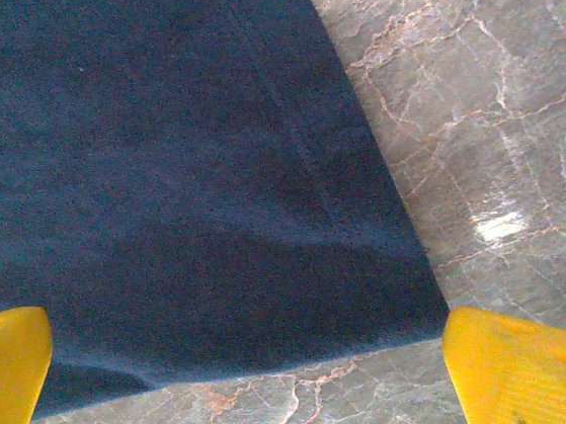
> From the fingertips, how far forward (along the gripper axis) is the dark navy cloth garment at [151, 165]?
0.053 m in the pointing direction.
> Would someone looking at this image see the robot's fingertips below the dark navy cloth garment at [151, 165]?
Yes.
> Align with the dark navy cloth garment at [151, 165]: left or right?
Pretty sure it's left.
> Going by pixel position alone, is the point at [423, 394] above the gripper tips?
No.
